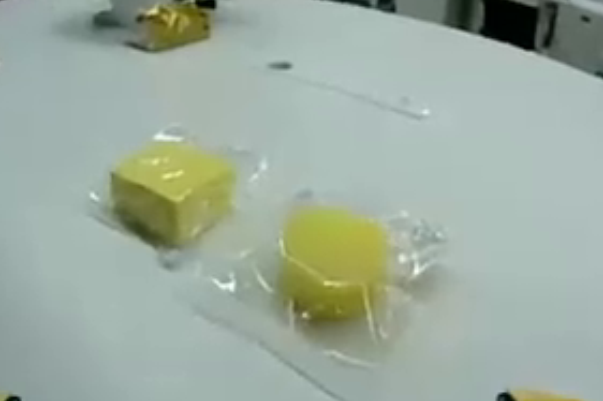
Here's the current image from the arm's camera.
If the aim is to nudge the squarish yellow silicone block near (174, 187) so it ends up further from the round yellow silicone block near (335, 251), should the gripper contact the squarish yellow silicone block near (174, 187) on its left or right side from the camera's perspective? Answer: right
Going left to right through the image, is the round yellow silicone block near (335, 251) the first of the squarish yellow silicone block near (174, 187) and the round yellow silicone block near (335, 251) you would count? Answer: no
